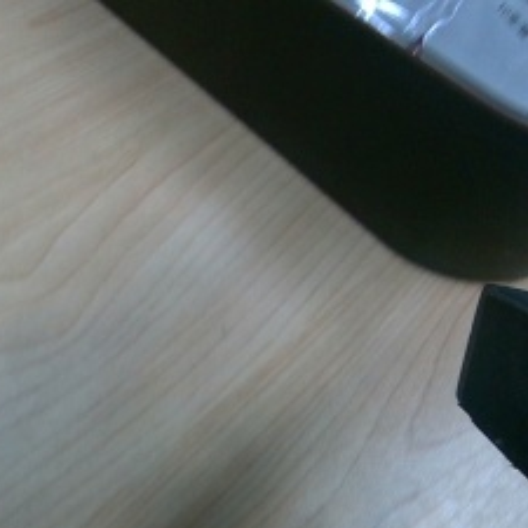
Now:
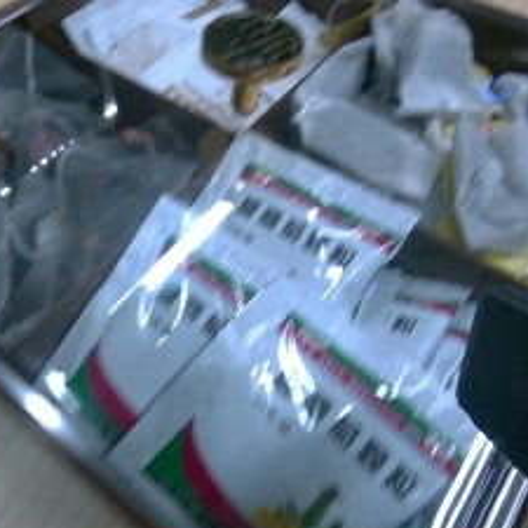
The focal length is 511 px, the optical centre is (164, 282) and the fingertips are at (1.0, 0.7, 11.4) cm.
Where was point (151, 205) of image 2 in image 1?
out of view
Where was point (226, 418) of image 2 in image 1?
[465, 23]
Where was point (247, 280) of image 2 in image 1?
out of view
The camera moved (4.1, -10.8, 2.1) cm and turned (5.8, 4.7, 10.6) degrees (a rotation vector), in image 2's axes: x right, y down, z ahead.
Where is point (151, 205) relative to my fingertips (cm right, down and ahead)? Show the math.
Same point in image 1: out of view, so can't triangulate
Depth by eye ~ 17.5 cm
Right of the camera = (x - centre x) * depth / focal length = (151 - 164) * 17.5 / 511 = -0.4 cm
Down from the camera = (y - centre y) * depth / focal length = (205 - 282) * 17.5 / 511 = -2.6 cm
Offset = (right, down, depth) - fingertips = (-0.4, -2.6, 17.5) - (1.0, 0.7, 11.4) = (-1.4, -3.3, 6.1) cm
Between the fingers? no
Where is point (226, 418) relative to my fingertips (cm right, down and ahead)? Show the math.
Same point in image 1: (465, 23)
Lens distortion: small
Corrected for the turn = (465, 23) rotated by (-5.8, -4.7, -10.6) degrees = (356, 51)
Shift in y = 51 - 418 = -367 px
Pixels from centre = 51 - 282 = -231 px
Depth = (focal length * move down - pixels from centre * move ahead) / shift = (511 * (-10.8) - (-231) * 2.1) / (-367) = (-5518.8 - (-485.1)) / (-367) = -5033.7 / (-367) = 13.7 cm
Right of the camera = (x - centre x) * depth / focal length = (226 - 164) * 13.7 / 511 = 1.7 cm
Down from the camera = (y - centre y) * depth / focal length = (418 - 282) * 13.7 / 511 = 3.6 cm
Offset = (right, down, depth) - fingertips = (1.7, 3.6, 13.7) - (1.0, 0.7, 11.4) = (0.7, 2.9, 2.3) cm
Between the fingers? no
